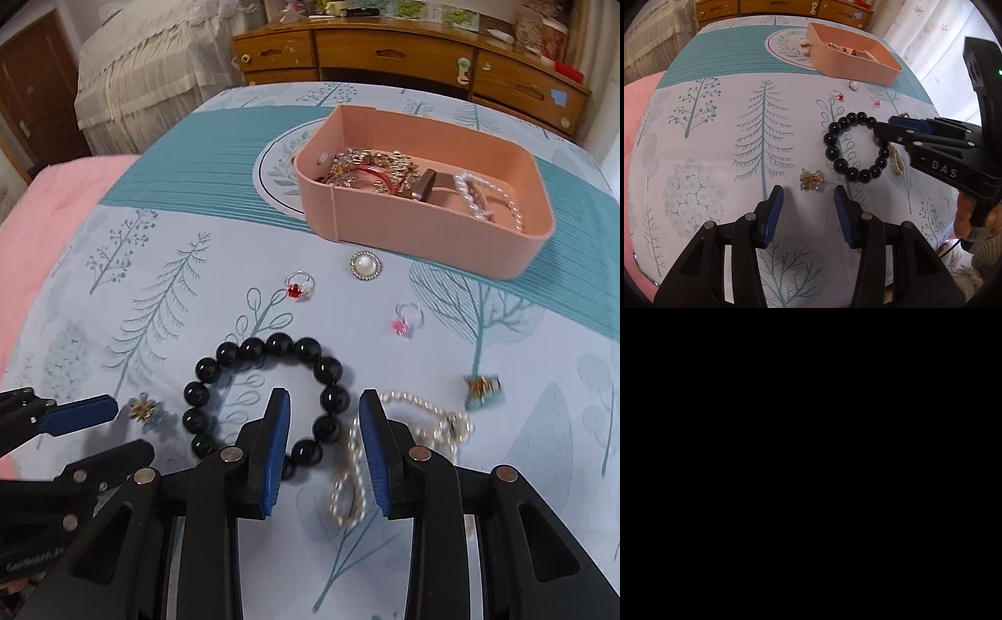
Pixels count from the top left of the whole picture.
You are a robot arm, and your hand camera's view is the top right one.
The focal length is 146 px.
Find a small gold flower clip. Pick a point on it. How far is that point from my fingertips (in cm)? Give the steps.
Where the fingertips would meet: pixel (808, 188), depth ~ 13.1 cm
Small gold flower clip: pixel (811, 182), depth ~ 13.3 cm
Forward = object depth - fingertip depth = 13.3 - 13.1 = 0.2 cm
Right of the fingertips ~ 0.2 cm
Down from the fingertips ~ -0.5 cm
Straight-line distance = sqrt(forward**2 + right**2 + down**2) = sqrt(0.2**2 + 0.2**2 + (-0.5)**2) = 0.6 cm
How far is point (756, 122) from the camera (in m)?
0.152
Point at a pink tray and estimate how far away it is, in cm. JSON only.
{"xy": [850, 67], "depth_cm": 19.1}
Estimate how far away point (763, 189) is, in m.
0.128
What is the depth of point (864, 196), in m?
0.145
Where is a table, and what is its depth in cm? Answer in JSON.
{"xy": [718, 142], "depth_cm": 13.5}
